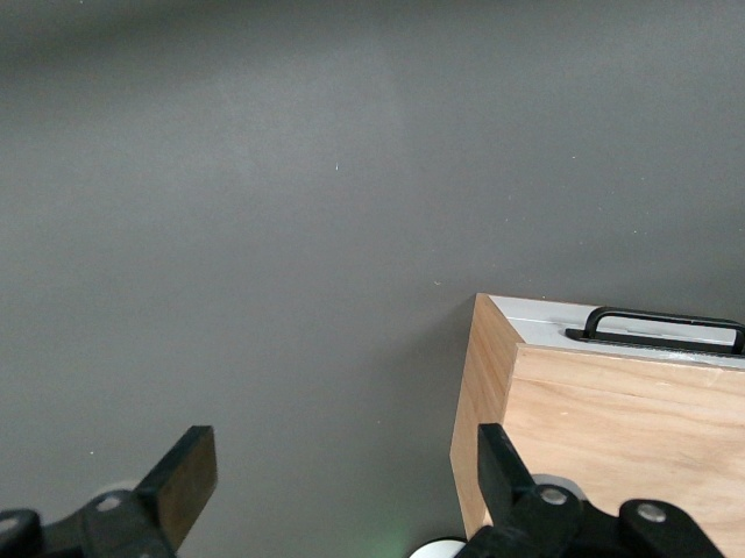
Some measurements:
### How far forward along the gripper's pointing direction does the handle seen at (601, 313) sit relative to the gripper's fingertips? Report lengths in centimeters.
28.9 centimeters

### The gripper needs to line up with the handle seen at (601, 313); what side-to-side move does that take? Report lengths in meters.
0.236 meters right

